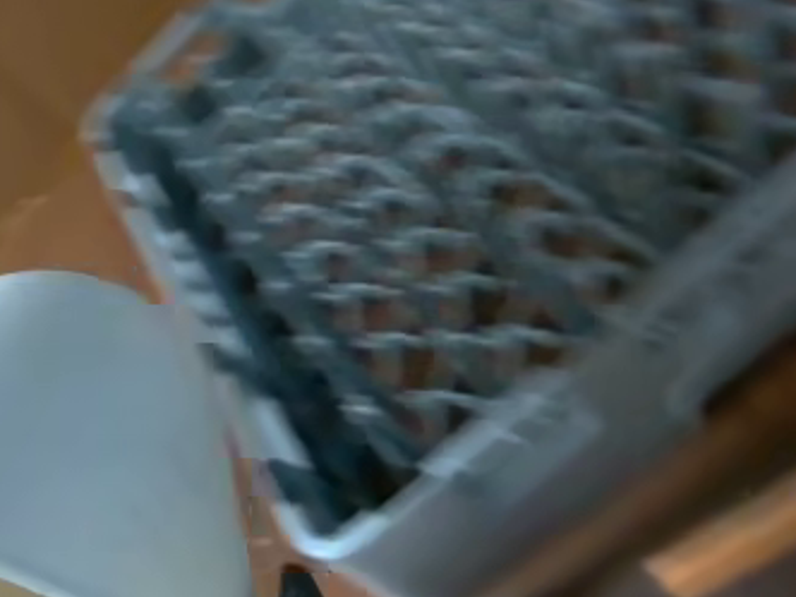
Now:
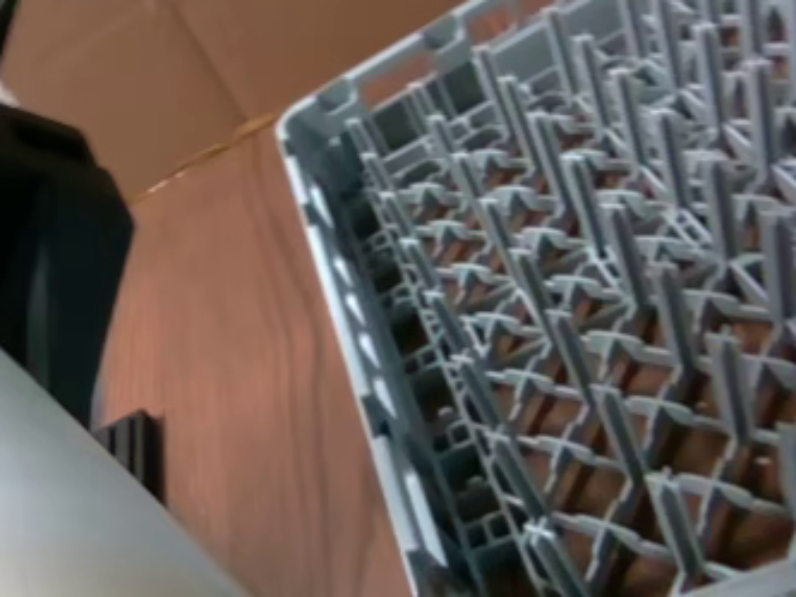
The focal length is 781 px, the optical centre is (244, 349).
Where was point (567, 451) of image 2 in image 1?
[403, 344]
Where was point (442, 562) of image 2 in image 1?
[303, 466]
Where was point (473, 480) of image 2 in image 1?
[320, 389]
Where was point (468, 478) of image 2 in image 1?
[317, 388]
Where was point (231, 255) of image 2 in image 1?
[89, 261]
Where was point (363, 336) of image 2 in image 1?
[203, 294]
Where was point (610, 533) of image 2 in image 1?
[444, 401]
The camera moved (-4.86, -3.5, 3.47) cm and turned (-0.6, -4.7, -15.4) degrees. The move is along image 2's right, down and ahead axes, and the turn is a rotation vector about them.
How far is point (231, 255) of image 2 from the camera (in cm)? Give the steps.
Same point in image 1: (89, 261)
Lens distortion: small
With the camera's turn undone = (89, 261) rotated by (0.6, 4.7, 15.4) degrees = (183, 225)
Shift in x = 183 - 231 = -48 px
Pixels from centre = 183 - 244 = -61 px
Depth = (focal length · move right - pixels from centre · move ahead) / shift = (781 · (-4.86) - (-61) · 3.47) / (-48) = (-3795.66 - (-211.67)) / (-48) = -3583.99 / (-48) = 74.7 cm
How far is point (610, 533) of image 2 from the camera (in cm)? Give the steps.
Same point in image 1: (444, 401)
Lens distortion: small
With the camera's turn undone = (444, 401) rotated by (0.6, 4.7, 15.4) degrees = (492, 455)
Shift in x = 492 - 610 = -118 px
Pixels from centre = 492 - 244 = 248 px
Depth = (focal length · move right - pixels from centre · move ahead) / shift = (781 · (-4.86) - 248 · 3.47) / (-118) = (-3795.66 - 860.56) / (-118) = -4656.22 / (-118) = 39.5 cm
